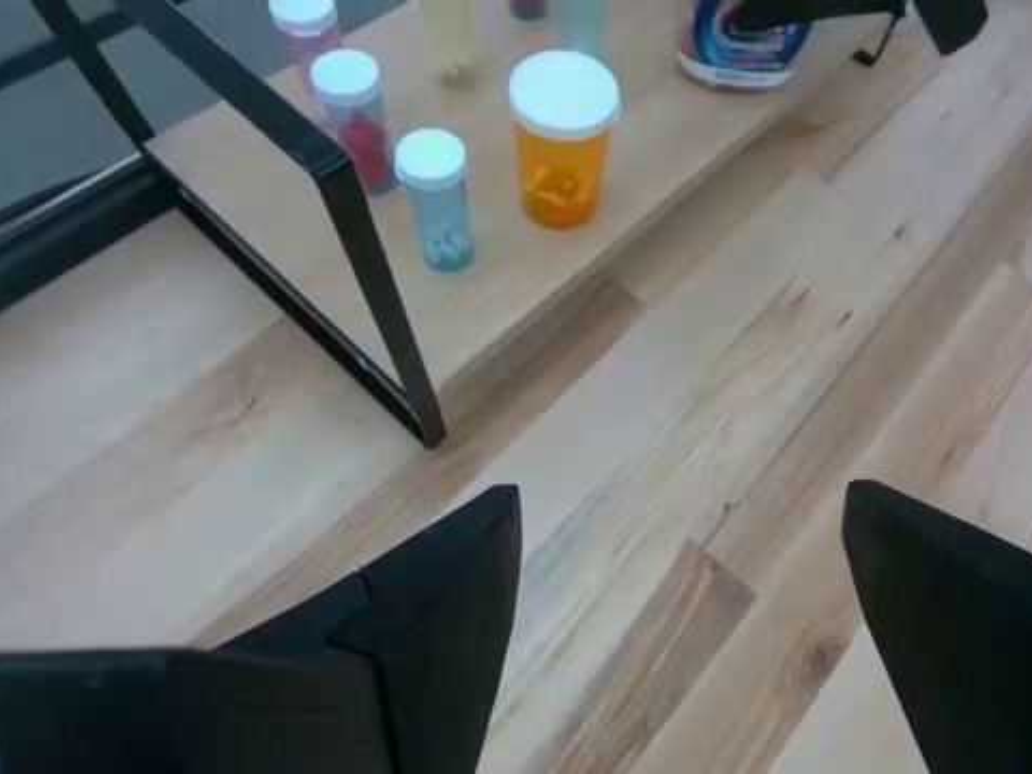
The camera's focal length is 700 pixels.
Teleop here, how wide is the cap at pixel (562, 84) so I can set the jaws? It measures about 0.044 metres.
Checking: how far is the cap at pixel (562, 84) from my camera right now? Depth: 0.286 metres.
